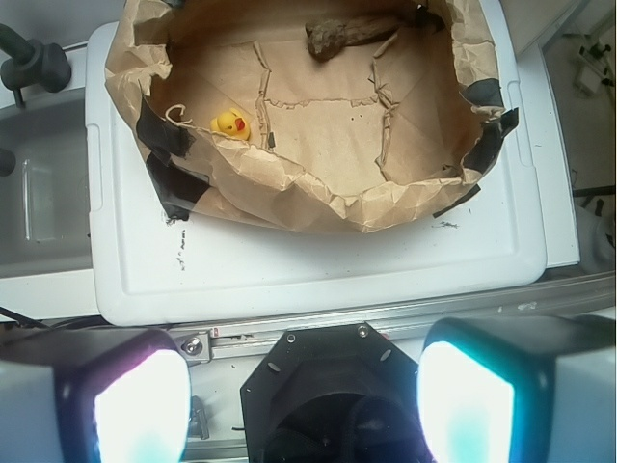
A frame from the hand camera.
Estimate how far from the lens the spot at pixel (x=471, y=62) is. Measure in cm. 18.8 cm
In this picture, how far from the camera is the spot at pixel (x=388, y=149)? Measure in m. 0.289 m
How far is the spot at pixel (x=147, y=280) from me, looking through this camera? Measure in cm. 28.8 cm
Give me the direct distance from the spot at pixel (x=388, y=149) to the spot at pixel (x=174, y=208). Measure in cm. 20.1 cm
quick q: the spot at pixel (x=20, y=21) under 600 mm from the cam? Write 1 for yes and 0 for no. 1
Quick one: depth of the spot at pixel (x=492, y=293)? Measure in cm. 28.0 cm
